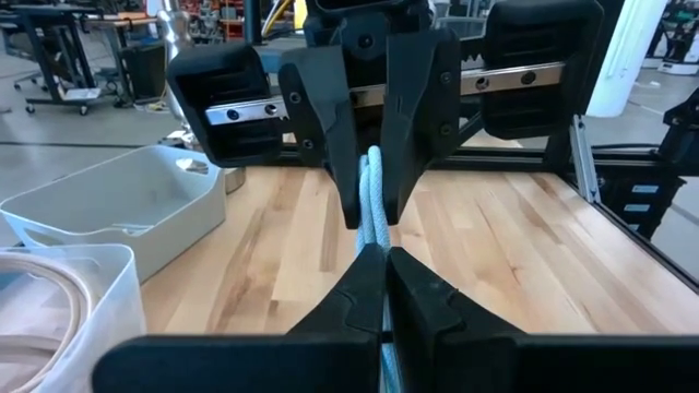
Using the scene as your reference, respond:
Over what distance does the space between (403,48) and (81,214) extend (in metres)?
0.451

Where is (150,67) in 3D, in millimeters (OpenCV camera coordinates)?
(-2239, -1474, 3880)

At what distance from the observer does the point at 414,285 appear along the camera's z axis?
78 millimetres

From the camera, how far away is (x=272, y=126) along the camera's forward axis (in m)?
0.186

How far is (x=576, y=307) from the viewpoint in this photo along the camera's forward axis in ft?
1.203

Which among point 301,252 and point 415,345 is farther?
point 301,252

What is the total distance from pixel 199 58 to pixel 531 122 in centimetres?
15.6

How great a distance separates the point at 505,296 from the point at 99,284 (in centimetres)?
38.1

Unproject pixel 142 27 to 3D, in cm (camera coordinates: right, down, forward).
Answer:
(-250.1, -205.6, 417.0)

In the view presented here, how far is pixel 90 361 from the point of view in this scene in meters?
0.236

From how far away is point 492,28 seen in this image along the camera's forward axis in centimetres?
15.2

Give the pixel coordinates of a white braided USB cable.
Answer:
[375,201]

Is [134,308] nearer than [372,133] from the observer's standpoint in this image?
No

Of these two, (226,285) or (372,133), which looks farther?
(226,285)

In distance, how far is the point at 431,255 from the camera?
0.437 m

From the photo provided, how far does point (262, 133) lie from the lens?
19.1 cm

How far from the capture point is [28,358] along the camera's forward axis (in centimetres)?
26.5

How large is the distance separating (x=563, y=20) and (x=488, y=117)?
0.050m
